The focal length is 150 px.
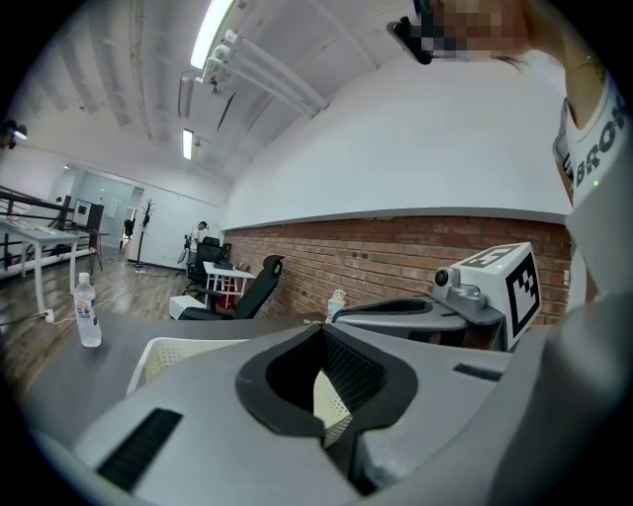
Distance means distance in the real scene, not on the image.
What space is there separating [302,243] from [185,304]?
164.8 cm

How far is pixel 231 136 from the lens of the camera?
2343mm

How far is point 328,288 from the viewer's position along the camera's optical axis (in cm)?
101.9

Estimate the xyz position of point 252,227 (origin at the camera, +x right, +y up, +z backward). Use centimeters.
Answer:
(-105.5, 37.7, -230.1)

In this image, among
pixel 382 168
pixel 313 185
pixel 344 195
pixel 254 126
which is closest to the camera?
pixel 382 168

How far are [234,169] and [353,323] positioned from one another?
4.783 m

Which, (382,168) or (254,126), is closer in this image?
(382,168)

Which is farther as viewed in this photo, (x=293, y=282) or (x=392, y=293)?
(x=293, y=282)

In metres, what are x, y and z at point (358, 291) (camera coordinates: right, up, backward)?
(0.244, -0.241, -0.860)

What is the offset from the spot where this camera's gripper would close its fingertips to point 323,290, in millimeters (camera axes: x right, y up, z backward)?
(36, -227, -935)

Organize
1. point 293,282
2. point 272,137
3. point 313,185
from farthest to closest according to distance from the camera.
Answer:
point 272,137
point 293,282
point 313,185

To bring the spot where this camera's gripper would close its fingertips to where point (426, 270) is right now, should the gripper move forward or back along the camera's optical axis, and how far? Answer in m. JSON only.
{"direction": "forward", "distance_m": 0.513}

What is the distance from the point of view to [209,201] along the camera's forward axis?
3767mm

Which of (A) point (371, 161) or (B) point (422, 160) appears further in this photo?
(A) point (371, 161)

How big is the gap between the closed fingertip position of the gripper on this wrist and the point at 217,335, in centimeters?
59.3

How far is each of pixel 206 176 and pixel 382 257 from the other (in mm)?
5156

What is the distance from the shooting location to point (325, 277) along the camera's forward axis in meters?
1.057

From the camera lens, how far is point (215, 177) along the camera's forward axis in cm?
378.3

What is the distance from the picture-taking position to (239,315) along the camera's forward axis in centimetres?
104.4

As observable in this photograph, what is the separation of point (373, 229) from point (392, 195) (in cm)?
24.7

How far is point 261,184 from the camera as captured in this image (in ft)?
6.753

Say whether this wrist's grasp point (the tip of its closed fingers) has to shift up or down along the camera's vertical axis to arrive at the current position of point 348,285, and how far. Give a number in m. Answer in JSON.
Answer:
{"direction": "down", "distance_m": 0.162}

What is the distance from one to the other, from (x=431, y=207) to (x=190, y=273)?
10.540 feet

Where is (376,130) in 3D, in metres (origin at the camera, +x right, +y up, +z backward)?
(0.388, 0.797, -0.796)

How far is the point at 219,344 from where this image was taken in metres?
0.264

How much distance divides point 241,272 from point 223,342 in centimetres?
187.9

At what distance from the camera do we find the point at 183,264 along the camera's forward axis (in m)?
3.324
